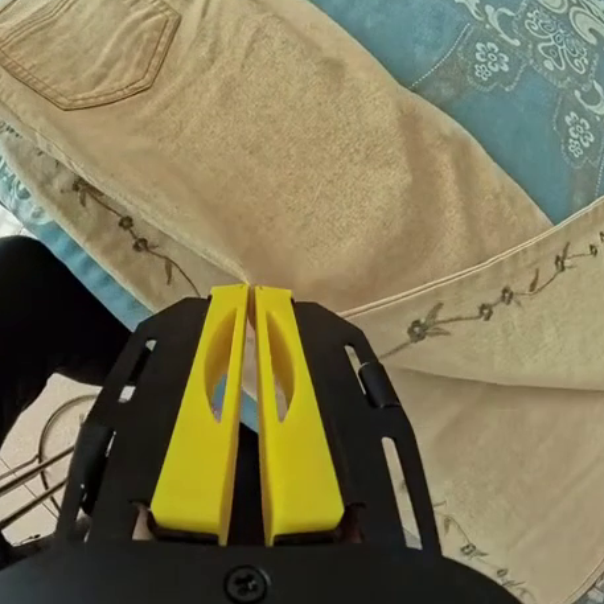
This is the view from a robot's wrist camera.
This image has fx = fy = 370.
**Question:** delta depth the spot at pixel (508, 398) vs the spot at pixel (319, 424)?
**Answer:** 17.9 cm

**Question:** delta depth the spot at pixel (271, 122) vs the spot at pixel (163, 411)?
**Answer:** 17.3 cm

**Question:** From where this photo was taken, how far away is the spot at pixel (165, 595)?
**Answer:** 4.1 cm

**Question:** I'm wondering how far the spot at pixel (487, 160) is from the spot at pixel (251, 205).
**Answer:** 18.6 cm

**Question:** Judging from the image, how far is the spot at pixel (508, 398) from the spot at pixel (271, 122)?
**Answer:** 26.8 cm

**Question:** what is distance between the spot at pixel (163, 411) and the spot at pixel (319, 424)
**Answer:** 3.4 cm

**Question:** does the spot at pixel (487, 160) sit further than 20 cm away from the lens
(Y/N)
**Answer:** Y

